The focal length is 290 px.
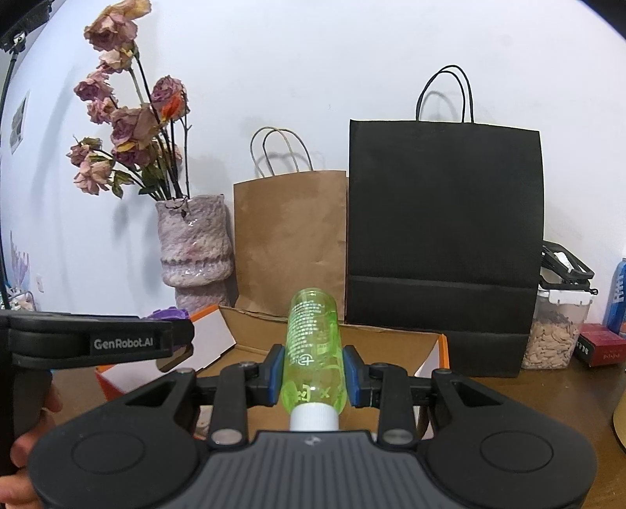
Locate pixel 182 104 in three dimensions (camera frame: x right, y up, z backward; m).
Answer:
(-0.158, 0.213, -0.274)

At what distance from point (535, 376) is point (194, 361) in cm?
48.2

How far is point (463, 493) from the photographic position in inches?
1.42

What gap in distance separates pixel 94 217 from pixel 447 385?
3.171 feet

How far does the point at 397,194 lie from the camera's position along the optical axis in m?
0.330

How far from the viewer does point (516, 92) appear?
31.1 cm

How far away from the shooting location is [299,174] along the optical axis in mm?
413

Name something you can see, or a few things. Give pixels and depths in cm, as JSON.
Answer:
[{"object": "green bottle", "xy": [313, 352], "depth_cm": 13.1}]

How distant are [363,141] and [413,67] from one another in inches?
7.98

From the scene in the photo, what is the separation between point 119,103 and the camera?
0.551 m

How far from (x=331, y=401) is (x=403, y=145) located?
313mm

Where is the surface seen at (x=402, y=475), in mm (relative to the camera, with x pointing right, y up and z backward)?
(16, -36, -44)

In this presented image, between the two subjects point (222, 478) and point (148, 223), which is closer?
point (222, 478)

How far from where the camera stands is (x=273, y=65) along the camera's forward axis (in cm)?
42.3

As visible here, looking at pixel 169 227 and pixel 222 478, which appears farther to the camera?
pixel 169 227

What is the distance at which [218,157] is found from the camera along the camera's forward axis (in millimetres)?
507

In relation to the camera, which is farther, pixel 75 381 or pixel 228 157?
pixel 228 157

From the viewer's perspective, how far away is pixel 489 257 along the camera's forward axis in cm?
30.5
